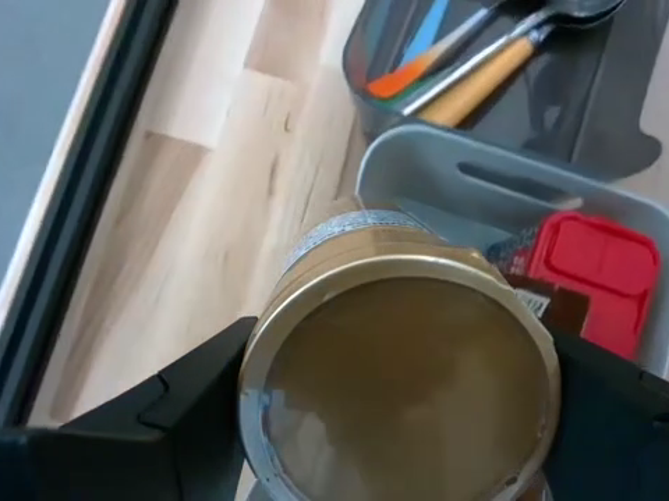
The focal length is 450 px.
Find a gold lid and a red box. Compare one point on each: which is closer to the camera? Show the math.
Gold lid: pixel (400, 368), depth ~ 8.2 cm
Red box: pixel (595, 272), depth ~ 17.3 cm
Comparison: 8.2 < 17.3
Answer: gold lid
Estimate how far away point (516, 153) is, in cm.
18.4
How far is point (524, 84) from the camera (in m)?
0.276
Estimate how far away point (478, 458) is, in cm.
8.4
